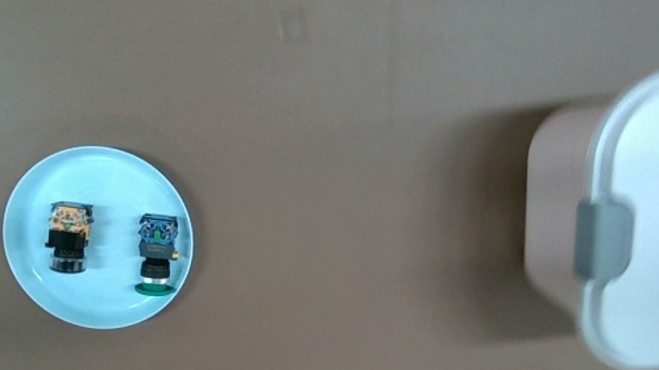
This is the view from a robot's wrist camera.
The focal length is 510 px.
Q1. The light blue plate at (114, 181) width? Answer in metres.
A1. 0.18 metres

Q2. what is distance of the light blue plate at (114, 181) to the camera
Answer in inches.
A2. 20 inches

